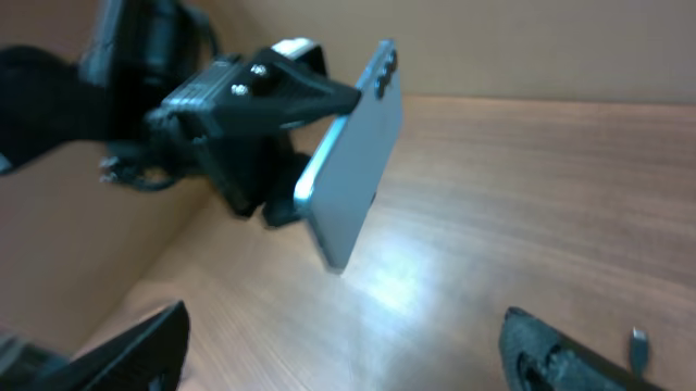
Input: Shift the hand to face the phone located at column 342, row 175: how much over and up or down? Tell me briefly.
Output: 0.2 cm to the left and 0.2 cm up, then it's aligned.
Input: How far should the end effector advance along its axis to be level with the phone located at column 342, row 175? Tell me briefly.
Output: Approx. 10.4 cm.
